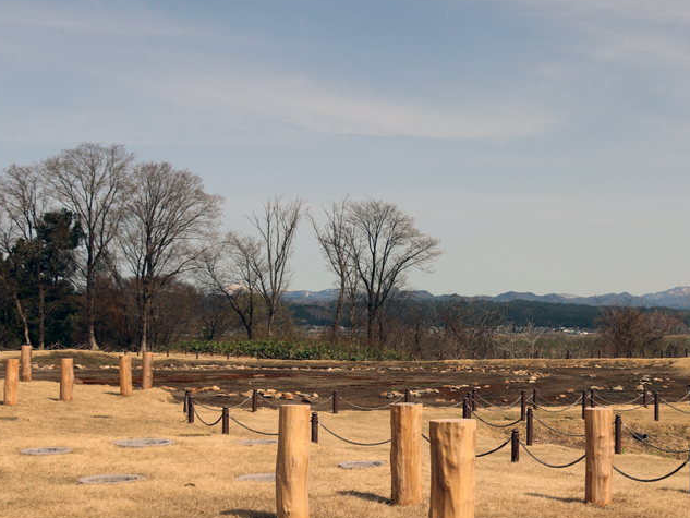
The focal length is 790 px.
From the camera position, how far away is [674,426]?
2027cm

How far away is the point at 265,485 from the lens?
10.7 meters

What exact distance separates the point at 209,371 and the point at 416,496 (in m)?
27.8

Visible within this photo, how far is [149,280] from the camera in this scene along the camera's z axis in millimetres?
53521

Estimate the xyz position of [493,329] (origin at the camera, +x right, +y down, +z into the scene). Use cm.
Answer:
(1210, 579, 6337)

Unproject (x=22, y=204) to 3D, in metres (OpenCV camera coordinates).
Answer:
(-21.14, -3.59, 54.14)

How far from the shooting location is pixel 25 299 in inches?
2162

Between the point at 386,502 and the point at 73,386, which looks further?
the point at 73,386

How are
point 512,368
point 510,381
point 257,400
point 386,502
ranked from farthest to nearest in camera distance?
1. point 512,368
2. point 510,381
3. point 257,400
4. point 386,502

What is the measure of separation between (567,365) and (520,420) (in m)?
23.1

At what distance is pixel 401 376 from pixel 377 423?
1525 centimetres

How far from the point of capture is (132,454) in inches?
516

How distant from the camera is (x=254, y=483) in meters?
10.9

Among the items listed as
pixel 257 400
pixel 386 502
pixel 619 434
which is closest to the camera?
pixel 386 502

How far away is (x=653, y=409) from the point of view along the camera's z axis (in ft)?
72.9

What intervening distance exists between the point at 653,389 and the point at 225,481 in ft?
72.8

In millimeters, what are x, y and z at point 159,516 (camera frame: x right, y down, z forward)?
(-2052, 2876, 9052)

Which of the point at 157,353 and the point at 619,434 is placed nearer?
the point at 619,434

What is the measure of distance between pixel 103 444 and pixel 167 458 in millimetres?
1849

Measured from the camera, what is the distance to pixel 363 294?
61.0m

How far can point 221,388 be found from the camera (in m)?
28.1

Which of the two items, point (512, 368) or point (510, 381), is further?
point (512, 368)

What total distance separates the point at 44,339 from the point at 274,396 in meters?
33.9
